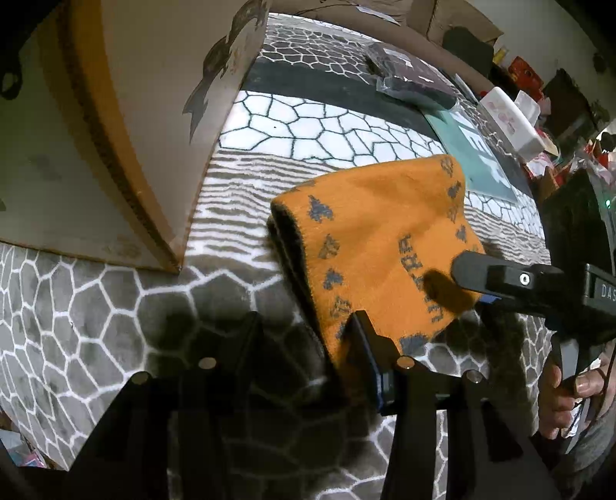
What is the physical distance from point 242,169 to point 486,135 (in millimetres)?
478

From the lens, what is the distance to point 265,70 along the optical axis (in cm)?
21.0

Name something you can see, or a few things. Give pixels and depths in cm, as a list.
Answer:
- rug [115, 315]: 9.9 cm
- orange sock [389, 246]: 12.4 cm

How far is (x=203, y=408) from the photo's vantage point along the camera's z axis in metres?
0.054

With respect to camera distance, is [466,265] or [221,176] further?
[221,176]

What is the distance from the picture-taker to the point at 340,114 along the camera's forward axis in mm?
204

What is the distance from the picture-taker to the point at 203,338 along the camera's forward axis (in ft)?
0.364

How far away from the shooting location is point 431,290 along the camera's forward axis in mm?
123

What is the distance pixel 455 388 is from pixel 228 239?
0.134 m

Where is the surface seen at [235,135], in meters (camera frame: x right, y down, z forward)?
(-0.056, -0.095, 0.162)

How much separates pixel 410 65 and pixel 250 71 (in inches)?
8.47

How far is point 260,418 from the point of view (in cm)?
10.3

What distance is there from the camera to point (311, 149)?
0.174m

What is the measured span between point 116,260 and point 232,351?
0.086m

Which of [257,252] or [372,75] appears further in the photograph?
[372,75]

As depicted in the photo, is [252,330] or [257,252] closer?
[252,330]

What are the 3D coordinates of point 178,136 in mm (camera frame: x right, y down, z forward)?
(-52, -49, 77)

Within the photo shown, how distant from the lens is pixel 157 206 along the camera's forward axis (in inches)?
2.91
